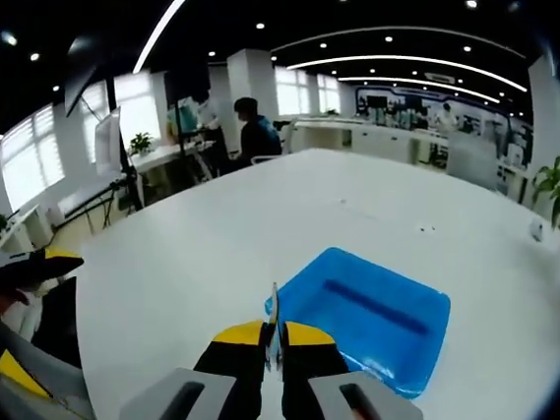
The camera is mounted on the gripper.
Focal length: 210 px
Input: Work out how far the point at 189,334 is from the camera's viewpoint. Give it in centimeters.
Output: Looks like 20.0 cm.
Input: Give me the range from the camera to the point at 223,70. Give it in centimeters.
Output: About 375.9 cm from the camera.
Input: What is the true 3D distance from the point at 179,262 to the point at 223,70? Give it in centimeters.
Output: I'd say 482.3 cm.
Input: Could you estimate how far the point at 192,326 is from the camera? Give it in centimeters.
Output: Its depth is about 21.2 cm.
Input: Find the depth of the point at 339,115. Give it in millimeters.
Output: 4937 mm from the camera.
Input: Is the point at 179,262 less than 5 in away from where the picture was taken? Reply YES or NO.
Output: NO
